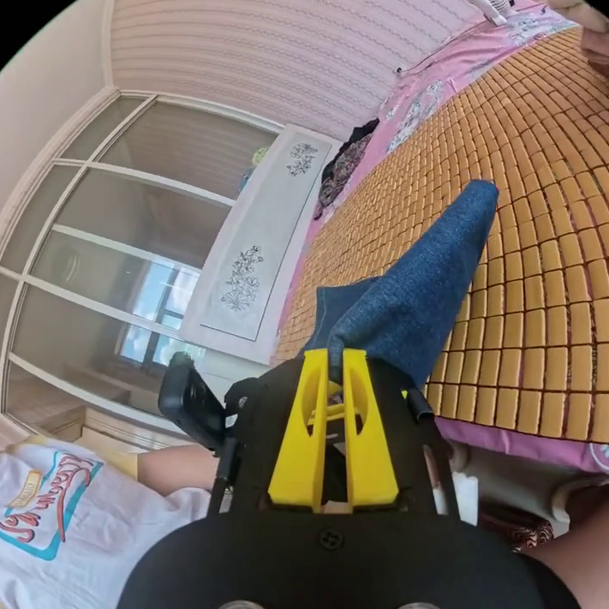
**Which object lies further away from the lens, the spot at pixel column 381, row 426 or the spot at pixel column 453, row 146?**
The spot at pixel column 453, row 146.

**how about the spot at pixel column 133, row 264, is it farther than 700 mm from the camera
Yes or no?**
Yes.

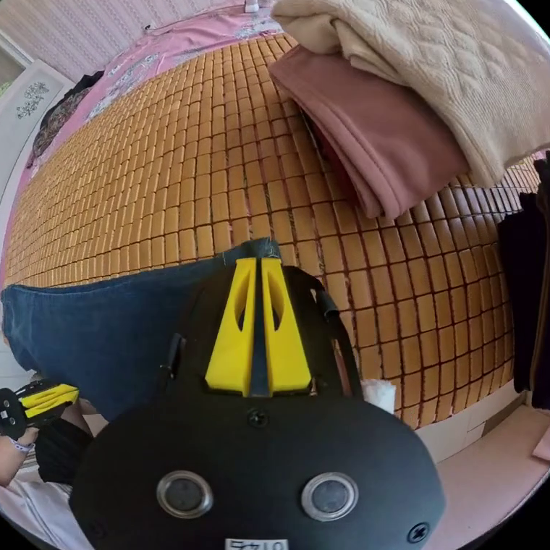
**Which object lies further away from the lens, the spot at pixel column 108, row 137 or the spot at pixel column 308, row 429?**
The spot at pixel column 108, row 137.

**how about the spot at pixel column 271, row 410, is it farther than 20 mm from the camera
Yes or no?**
Yes.

